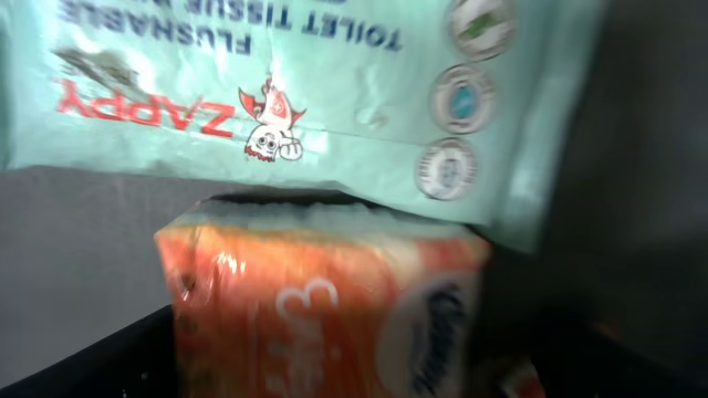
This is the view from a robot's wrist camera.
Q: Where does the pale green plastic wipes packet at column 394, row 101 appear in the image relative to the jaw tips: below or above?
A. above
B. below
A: A
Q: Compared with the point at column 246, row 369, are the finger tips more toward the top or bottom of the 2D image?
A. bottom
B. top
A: B
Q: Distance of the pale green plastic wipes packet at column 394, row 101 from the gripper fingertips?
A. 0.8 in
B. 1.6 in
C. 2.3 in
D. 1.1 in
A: C
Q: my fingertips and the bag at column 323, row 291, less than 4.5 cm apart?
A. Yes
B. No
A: A
